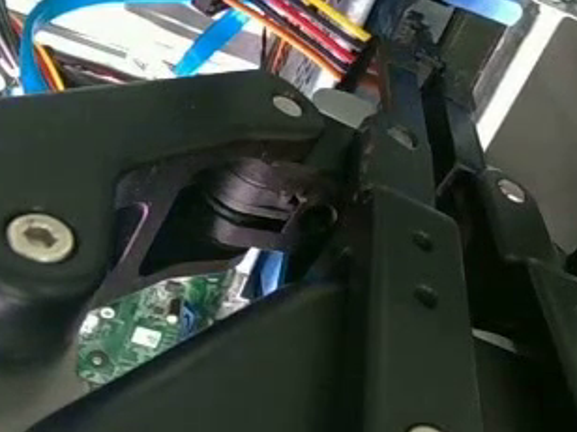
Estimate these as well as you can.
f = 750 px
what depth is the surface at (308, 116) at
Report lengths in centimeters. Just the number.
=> 11.4
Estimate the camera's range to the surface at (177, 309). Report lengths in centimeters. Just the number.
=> 38.2
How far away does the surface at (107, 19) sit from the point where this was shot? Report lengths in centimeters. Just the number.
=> 31.4
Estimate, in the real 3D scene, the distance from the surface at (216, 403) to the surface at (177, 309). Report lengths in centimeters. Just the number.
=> 31.7
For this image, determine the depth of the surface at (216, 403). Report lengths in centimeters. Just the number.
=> 7.0
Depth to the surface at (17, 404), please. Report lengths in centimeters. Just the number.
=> 7.0
